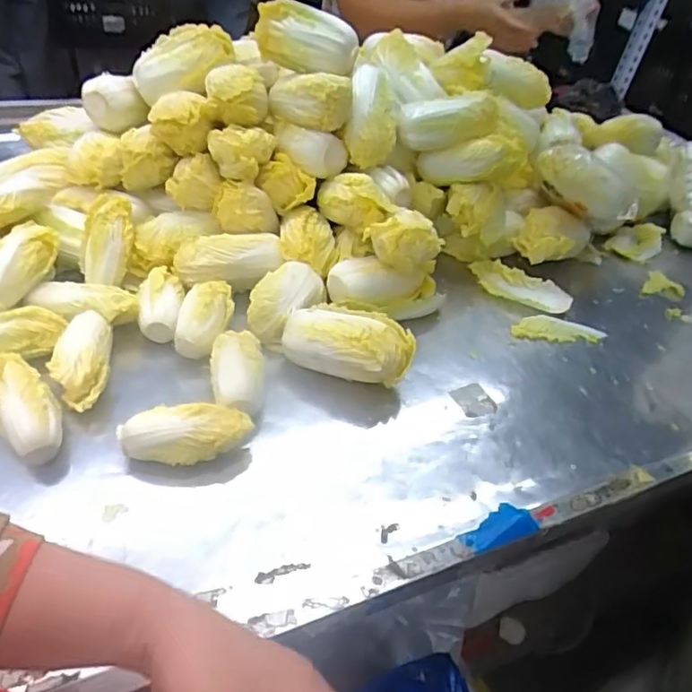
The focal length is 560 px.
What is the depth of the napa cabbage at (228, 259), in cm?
70.0
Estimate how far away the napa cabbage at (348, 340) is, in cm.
63.5
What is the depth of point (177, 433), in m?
0.51
